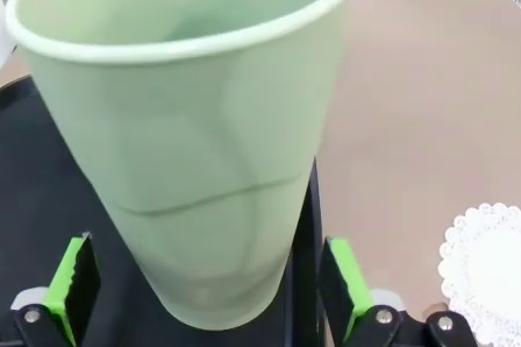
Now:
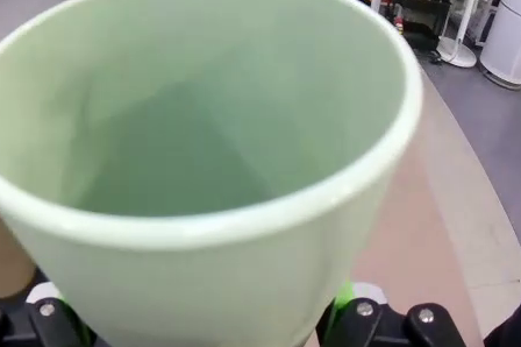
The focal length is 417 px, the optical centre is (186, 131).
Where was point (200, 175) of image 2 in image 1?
out of view
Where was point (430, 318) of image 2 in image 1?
on the gripper
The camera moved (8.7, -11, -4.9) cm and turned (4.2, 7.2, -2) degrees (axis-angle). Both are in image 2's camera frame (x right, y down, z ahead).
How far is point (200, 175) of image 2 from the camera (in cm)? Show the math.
Same point in image 1: out of view, so can't triangulate
Depth by eye ≈ 13.0 cm
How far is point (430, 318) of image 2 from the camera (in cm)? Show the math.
Same point in image 1: it moves with the camera, so can't triangulate
Depth by eye ≈ 8.3 cm
